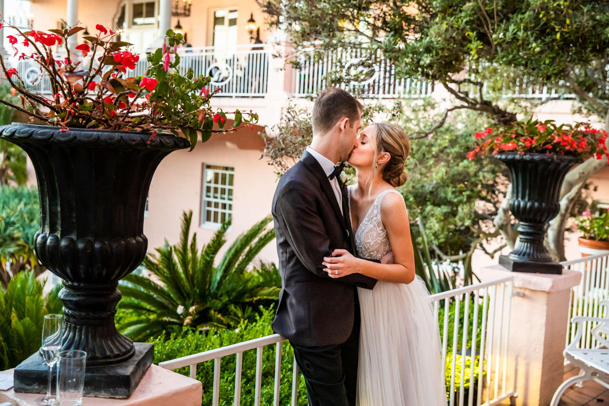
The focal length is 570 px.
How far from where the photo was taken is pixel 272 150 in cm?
566

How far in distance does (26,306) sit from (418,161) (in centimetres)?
559

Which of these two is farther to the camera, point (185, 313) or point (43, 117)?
point (185, 313)

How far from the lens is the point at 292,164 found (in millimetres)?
8969

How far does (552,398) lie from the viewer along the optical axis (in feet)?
13.3

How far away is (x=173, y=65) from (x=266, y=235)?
5237 millimetres

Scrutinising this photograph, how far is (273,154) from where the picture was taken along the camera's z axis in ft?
18.6

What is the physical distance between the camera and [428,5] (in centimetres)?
502

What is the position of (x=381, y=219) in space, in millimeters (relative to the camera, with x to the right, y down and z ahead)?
(329, 70, 2453)

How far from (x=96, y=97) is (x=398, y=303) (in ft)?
5.11

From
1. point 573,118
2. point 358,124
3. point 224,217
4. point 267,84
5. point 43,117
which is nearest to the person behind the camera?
point 43,117

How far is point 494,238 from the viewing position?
9.81 metres

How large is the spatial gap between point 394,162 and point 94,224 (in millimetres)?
1386

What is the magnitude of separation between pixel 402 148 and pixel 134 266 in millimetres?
1321

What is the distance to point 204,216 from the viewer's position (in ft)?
45.6

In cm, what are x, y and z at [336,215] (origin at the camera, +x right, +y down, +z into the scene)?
(13, 5, 228)

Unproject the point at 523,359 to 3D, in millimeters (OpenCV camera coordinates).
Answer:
(1561, 1114, 4090)

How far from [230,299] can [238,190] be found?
661 centimetres

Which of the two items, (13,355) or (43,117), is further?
(13,355)

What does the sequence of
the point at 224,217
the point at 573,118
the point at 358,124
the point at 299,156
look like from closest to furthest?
the point at 358,124, the point at 299,156, the point at 573,118, the point at 224,217

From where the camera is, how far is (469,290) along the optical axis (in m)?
3.34

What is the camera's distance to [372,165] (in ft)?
8.34
